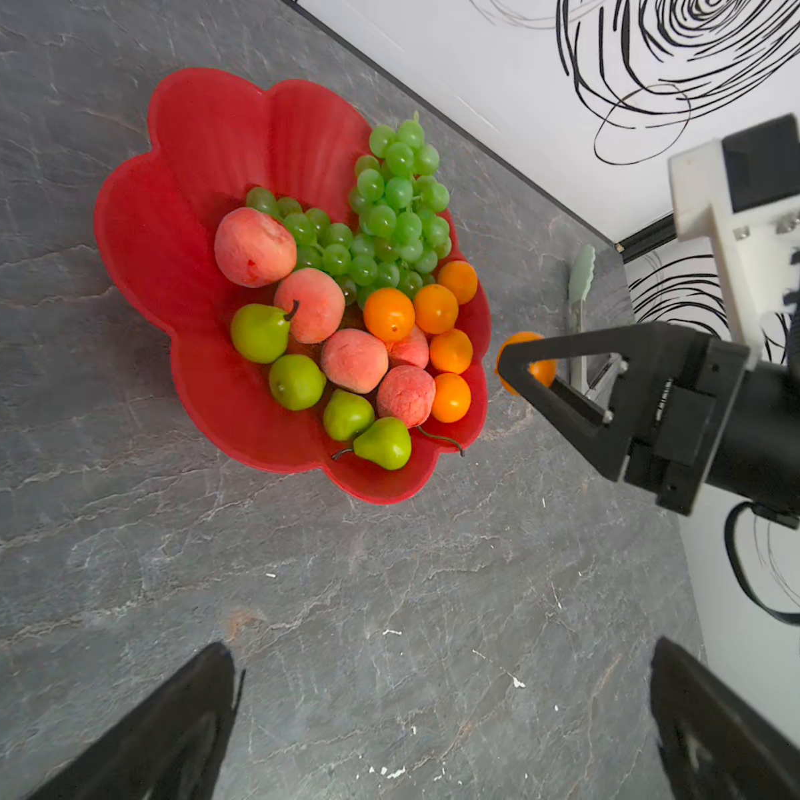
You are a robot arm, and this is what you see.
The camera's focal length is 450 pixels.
1. Are my finger tips less than 23 in off from the red scalloped fruit bowl at (197, 139)? Reply YES or NO.
YES.
